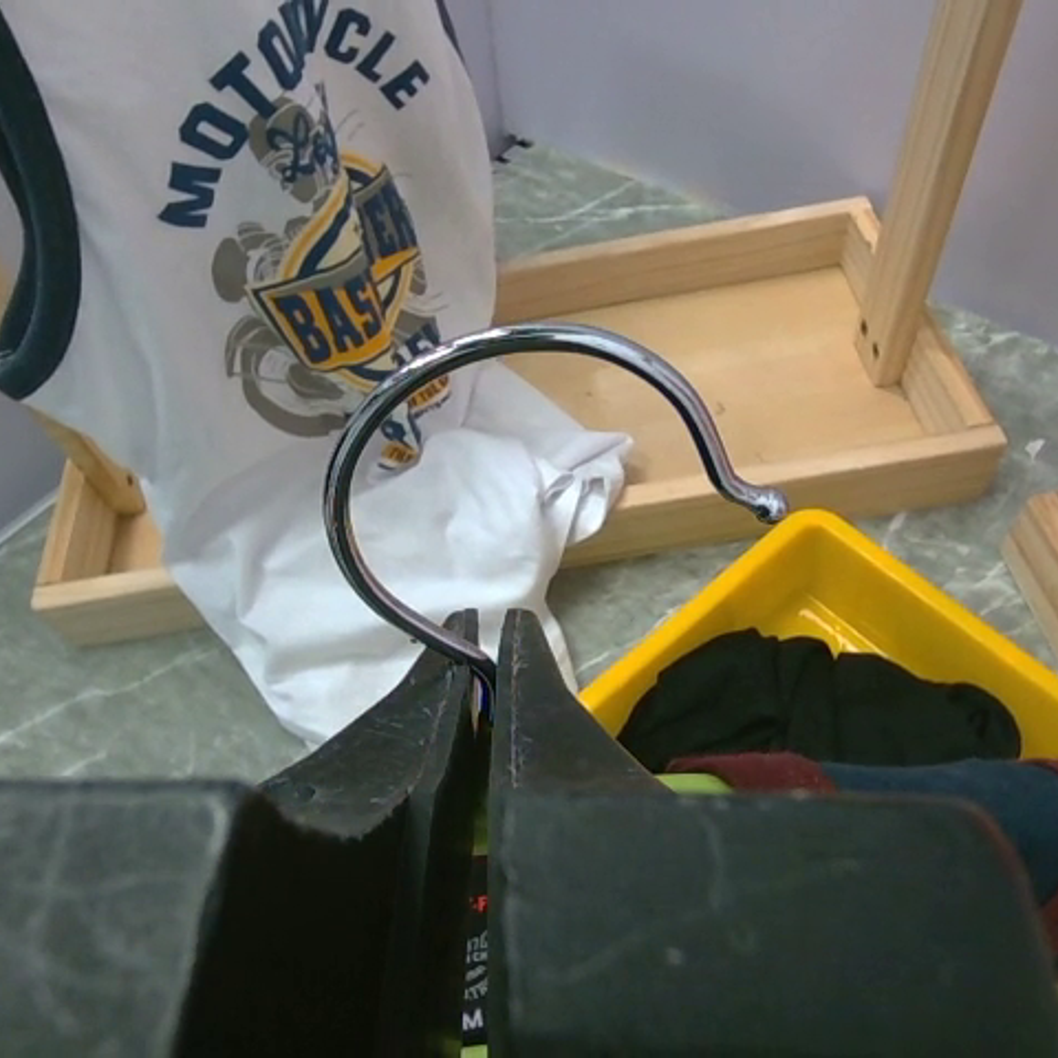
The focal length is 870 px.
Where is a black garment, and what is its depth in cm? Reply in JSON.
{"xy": [752, 693], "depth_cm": 42.3}
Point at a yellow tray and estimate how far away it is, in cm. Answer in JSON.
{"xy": [816, 578], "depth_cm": 47.7}
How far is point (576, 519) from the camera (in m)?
0.484
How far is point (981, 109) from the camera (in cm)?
41.5
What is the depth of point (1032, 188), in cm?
53.3
